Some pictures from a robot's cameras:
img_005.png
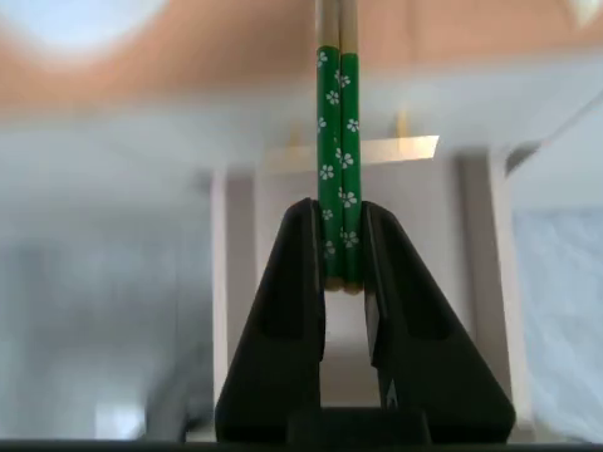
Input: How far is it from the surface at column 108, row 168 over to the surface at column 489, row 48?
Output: About 38.4 cm, straight-line.
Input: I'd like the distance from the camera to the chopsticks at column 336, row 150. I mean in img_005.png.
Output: Somewhere near 12.4 cm.
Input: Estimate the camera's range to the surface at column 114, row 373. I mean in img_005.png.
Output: About 103.4 cm.
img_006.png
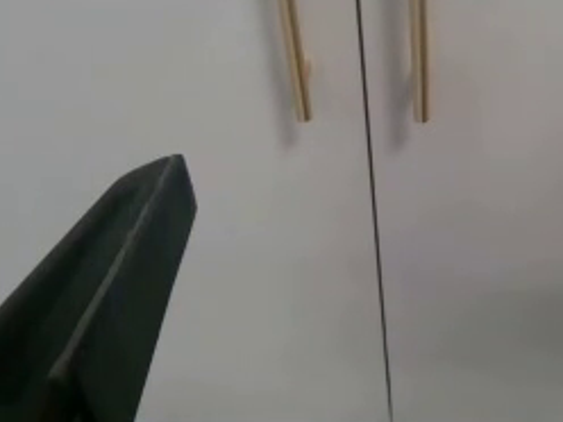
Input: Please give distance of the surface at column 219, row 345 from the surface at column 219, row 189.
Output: ~20.7 cm
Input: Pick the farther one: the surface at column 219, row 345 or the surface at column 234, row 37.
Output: Farther: the surface at column 219, row 345
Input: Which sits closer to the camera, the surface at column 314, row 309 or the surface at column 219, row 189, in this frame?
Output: Going with the surface at column 219, row 189.
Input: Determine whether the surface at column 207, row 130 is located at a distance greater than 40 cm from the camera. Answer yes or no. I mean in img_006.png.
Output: Yes.
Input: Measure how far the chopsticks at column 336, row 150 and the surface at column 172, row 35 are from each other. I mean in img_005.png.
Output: 16.5 cm or so.
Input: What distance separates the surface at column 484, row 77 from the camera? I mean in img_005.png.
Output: Roughly 26.7 cm.
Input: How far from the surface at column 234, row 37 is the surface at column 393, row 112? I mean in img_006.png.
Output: Somewhere around 11.7 cm.
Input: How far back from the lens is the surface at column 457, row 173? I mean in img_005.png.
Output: About 58.9 cm.
